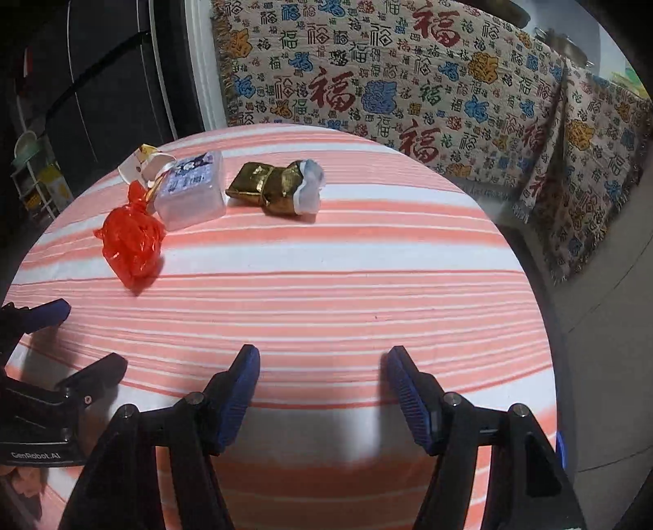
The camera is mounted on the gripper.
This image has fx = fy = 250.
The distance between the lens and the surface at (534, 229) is 599mm.
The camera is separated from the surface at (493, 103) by 418mm.
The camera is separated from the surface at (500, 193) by 641mm.
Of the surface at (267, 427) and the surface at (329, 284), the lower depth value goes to the surface at (267, 427).
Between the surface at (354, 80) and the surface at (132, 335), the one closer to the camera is the surface at (132, 335).
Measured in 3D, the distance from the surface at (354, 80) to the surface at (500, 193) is 576mm.
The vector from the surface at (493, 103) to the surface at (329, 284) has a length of 698mm.
